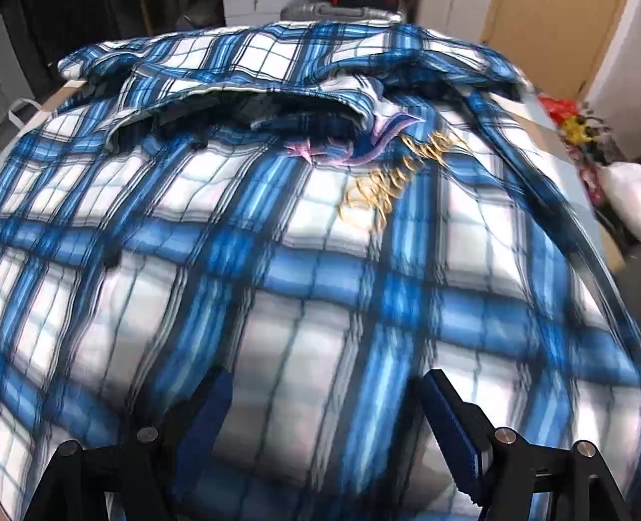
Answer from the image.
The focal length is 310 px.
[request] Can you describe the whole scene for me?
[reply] A rumpled plaid garment covers most of the view, with two dark gripper fingers reaching in from the bottom edge. Behind it, a tan door-like panel is at the upper right, and a cluster of colourful items sits at the right side.
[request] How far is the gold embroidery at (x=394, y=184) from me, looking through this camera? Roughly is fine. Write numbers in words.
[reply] sixteen centimetres
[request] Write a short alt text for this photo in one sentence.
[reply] A blue and white plaid shirt with gold embroidery lies spread out in front of a pair of black gripper jaws.
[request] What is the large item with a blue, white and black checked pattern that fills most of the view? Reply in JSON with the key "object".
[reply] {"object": "plaid shirt"}
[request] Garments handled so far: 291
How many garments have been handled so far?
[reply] 291 garments
